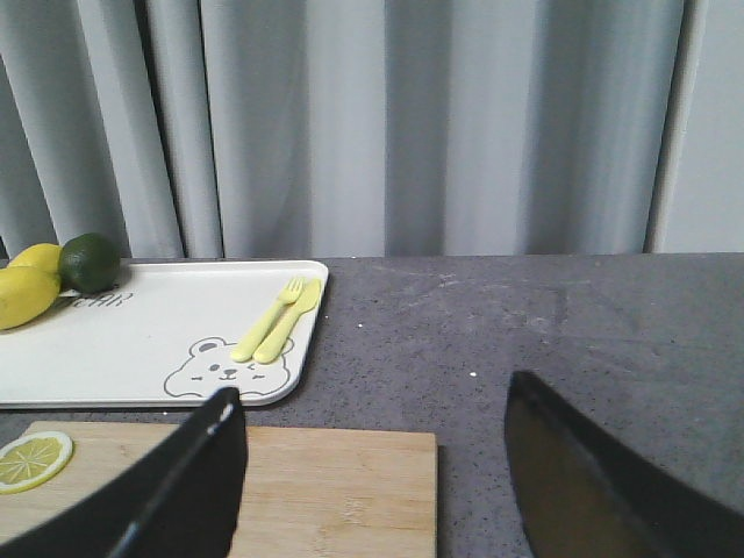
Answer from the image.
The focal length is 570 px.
Input: For the next grasp on the lemon at (35, 458), shift left or shift right? Reply in plain English.
Output: Pretty sure it's left.
Input: In image terms, is the wooden board at (329, 493) left of the end effector? Write 1 for yes and 0 for no.
Output: 1
Input: From the wrist camera's point of view, how high or low is the wooden board at (329, 493) relative to the gripper's aim? Give it in cm. Reply in plain English.
Output: Should be 20.4 cm down.
